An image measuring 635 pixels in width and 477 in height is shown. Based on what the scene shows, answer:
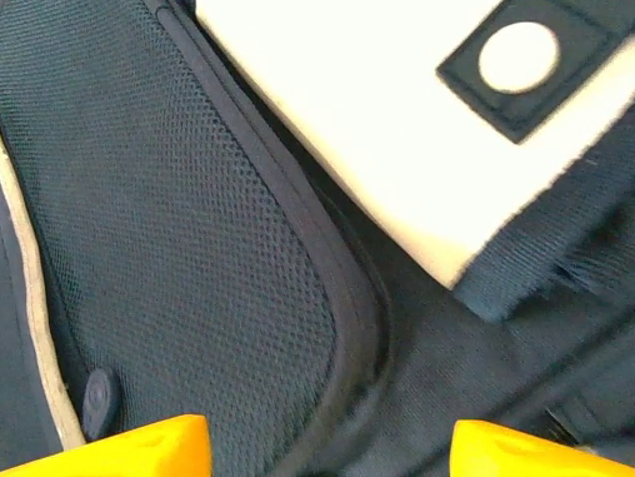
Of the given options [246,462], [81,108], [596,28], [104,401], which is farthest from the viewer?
[81,108]

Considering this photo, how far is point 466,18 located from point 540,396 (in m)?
0.08

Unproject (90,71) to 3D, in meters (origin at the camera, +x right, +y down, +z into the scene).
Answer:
(-0.079, -0.058, 0.174)

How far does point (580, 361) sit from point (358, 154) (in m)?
0.06

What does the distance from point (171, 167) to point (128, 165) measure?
0.075ft

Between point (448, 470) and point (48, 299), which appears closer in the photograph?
point (448, 470)

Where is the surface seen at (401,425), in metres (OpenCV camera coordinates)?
(0.019, 0.042, 0.109)

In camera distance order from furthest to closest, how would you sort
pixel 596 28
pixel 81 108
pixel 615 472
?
pixel 81 108
pixel 596 28
pixel 615 472

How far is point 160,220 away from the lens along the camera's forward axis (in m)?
0.14

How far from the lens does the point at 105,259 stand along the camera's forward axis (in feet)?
0.53

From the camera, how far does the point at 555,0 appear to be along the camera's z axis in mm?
94

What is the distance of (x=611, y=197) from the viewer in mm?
85

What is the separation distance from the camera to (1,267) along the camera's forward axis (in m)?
0.20

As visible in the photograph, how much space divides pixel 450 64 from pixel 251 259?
6.4 centimetres

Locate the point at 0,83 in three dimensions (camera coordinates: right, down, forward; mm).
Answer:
(-138, -67, 217)

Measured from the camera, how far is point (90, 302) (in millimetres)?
163

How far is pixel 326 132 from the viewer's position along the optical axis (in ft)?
0.39

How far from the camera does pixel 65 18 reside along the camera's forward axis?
0.609ft

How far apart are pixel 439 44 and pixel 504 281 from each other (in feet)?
0.17

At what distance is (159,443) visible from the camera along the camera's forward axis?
0.255ft

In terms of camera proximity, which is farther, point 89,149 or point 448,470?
point 89,149

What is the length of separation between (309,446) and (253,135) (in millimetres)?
76

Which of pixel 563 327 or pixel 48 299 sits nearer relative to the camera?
pixel 563 327
